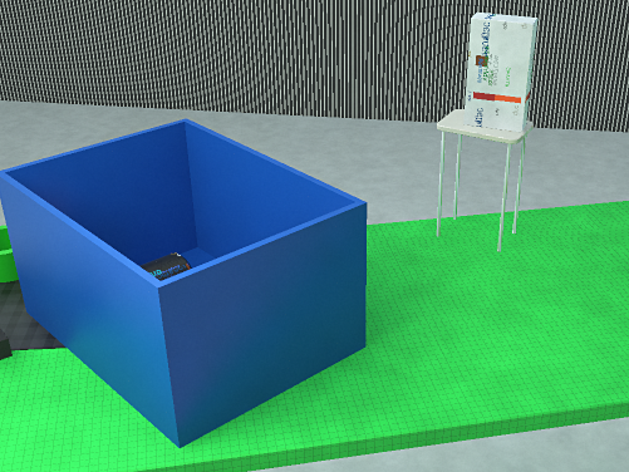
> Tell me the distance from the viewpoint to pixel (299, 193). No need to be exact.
Roughly 117 centimeters from the viewpoint.
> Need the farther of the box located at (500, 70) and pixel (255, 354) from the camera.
Probably the box located at (500, 70).
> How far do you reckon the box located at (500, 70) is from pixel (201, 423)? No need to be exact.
I'd say 69 centimeters.
